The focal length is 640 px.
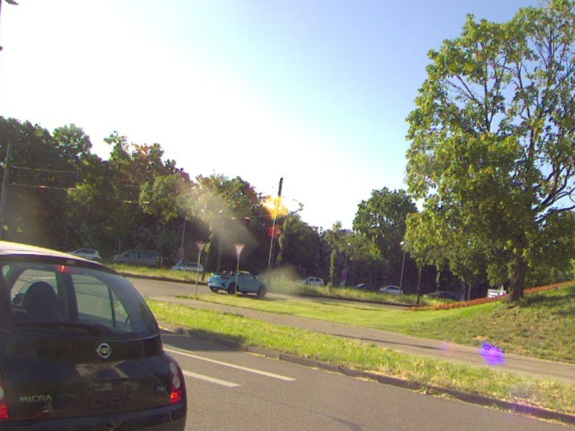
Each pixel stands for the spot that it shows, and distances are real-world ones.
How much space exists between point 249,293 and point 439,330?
20064 mm

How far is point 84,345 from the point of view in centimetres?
384

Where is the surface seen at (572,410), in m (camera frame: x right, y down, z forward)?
(4.29, 2.81, 8.98)

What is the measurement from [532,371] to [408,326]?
10551 millimetres

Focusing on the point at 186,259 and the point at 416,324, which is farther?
the point at 186,259

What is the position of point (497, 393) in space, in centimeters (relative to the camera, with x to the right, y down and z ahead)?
(341, 277, 985)

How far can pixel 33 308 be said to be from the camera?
15.8ft

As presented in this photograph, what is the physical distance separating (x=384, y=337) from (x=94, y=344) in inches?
661

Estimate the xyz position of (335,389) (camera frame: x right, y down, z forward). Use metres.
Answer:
(0.74, 2.60, 9.70)

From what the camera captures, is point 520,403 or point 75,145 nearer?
point 520,403

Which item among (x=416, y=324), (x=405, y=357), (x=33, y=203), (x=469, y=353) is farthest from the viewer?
(x=33, y=203)

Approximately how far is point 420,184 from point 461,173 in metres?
1.89

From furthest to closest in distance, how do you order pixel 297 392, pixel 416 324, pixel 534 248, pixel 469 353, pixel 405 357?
1. pixel 416 324
2. pixel 534 248
3. pixel 469 353
4. pixel 405 357
5. pixel 297 392

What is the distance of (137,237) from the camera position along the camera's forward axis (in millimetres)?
76331

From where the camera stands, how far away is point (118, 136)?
79.5m

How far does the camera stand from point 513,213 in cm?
1886

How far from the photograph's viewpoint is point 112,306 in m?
4.30

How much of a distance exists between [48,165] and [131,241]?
38.5ft

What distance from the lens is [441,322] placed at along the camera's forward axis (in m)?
24.1

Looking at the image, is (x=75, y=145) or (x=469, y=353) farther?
(x=75, y=145)

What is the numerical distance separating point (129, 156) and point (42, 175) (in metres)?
12.8

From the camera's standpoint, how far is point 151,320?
4.48 m

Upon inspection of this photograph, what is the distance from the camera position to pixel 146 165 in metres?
77.8
